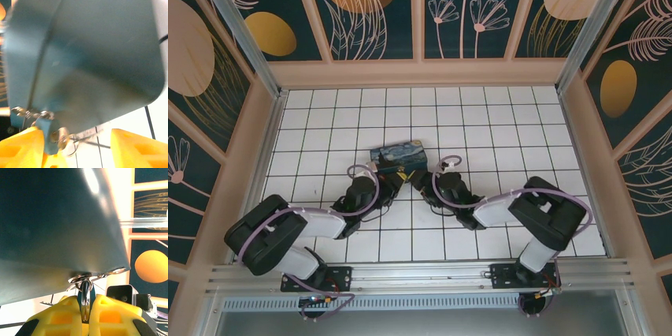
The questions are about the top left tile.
distance camera the surface at (42, 104)
(A) 5.8 cm
(B) 3.5 cm
(C) 9.7 cm
C
distance camera the surface at (128, 143)
(A) 12.2 cm
(B) 7.1 cm
(C) 21.1 cm
(D) 4.1 cm
B
distance camera the surface at (159, 154)
(A) 6.3 cm
(B) 11.4 cm
A
distance camera the surface at (158, 19)
(A) 7.6 cm
(B) 12.4 cm
B
distance camera the hasp at (45, 114)
(A) 10.5 cm
(B) 20.3 cm
(C) 39.2 cm
A
